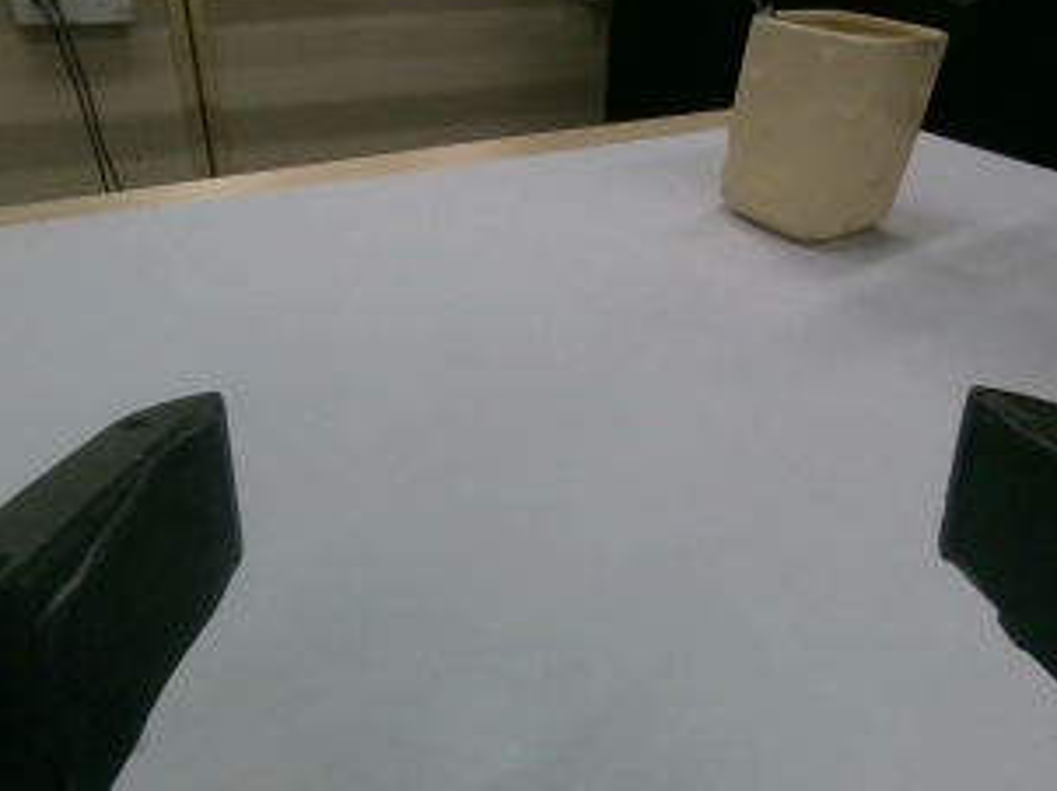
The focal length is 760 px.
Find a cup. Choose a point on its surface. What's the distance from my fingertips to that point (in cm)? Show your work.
Where the fingertips would meet: at (580, 422), depth ≈ 11.4 cm
Cup: at (838, 82), depth ≈ 37.4 cm
Ahead = object depth − fingertip depth = 37.4 − 11.4 = 26.0 cm
Right of the fingertips ≈ 15.0 cm
Down from the fingertips ≈ -15.1 cm
Straight-line distance = √(ahead² + right² + down²) = √(26.0² + 15.0² + (-15.1)²) = 33.6 cm
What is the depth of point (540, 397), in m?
0.289
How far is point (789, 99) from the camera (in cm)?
39.4
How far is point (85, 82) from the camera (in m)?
1.285
